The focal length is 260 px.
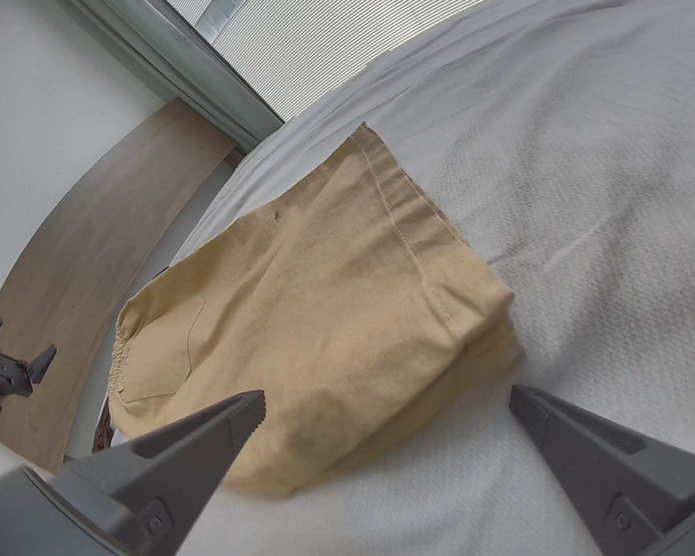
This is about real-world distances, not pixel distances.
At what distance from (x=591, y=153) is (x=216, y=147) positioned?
1.414m

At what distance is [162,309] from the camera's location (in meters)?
0.333

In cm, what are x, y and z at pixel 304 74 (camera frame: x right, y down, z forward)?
(-21.7, -87.6, 97.3)

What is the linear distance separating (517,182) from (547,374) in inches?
3.55

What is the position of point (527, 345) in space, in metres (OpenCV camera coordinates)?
(0.058, 0.023, 0.073)

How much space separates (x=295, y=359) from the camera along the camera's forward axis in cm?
13.5

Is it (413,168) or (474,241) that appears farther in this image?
(413,168)

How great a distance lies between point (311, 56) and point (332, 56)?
95 mm

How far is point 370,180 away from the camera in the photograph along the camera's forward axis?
0.637 feet

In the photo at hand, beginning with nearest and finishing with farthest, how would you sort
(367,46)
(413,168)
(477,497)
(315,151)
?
(477,497)
(413,168)
(315,151)
(367,46)

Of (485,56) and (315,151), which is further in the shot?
(315,151)

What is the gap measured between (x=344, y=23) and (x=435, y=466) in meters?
1.252

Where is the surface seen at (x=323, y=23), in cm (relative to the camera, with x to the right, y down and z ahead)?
(-13.2, -99.1, 77.9)

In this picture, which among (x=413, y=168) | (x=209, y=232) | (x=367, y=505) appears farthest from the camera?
(x=209, y=232)

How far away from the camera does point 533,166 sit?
0.104 metres

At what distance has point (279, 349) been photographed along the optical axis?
148 millimetres

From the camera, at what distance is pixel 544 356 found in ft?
0.221

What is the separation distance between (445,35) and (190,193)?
108.0cm

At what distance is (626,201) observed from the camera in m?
0.064

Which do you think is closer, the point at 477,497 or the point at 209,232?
the point at 477,497

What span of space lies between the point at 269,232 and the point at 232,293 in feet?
0.237

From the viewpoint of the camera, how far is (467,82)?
20.0 centimetres

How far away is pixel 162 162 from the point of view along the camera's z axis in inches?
37.44
